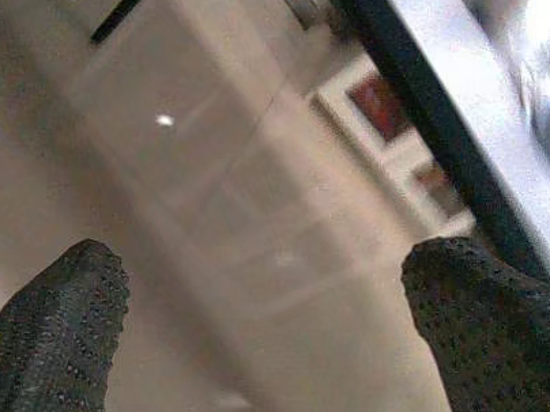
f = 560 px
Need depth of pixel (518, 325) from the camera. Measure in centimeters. It's about 7.4 cm away.
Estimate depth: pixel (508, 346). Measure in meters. It's roughly 0.075 m from the lens.
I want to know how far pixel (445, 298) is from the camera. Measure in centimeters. Its depth is about 9.1 cm.
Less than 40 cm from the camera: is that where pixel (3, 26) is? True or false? False.
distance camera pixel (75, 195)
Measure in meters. It's about 0.879 m away.
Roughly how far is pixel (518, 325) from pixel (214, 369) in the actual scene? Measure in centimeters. Looks like 90.8 cm.
